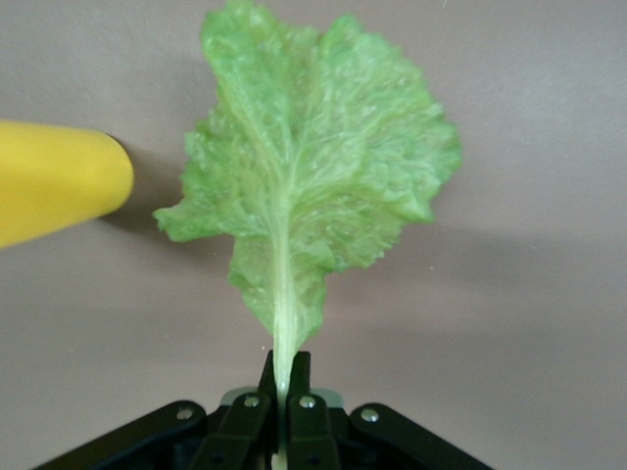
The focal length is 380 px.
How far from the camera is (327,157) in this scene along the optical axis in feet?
0.444

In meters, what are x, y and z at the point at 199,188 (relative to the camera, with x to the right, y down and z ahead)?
(-0.043, -0.018, 0.140)

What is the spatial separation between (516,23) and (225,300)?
0.226m

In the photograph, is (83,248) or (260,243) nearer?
(260,243)

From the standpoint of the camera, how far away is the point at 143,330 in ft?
0.771

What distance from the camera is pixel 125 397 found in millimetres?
245

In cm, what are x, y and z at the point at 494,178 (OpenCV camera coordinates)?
(10.4, -3.4, 22.0)

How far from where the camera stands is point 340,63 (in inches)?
5.42

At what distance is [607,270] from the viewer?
23.4 cm

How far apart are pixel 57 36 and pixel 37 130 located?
3.09 inches

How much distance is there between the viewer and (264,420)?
110 millimetres

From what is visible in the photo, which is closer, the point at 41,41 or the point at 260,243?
the point at 260,243

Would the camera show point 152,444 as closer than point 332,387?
Yes

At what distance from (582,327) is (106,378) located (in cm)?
30.8

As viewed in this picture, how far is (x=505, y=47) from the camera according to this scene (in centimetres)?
20.5

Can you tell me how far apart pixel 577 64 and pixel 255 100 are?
0.617 ft

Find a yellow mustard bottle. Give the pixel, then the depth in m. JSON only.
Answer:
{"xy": [54, 192], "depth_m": 0.148}

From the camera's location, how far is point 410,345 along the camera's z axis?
241 mm

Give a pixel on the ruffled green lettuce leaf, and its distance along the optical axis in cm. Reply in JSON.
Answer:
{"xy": [304, 186], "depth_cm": 13.4}
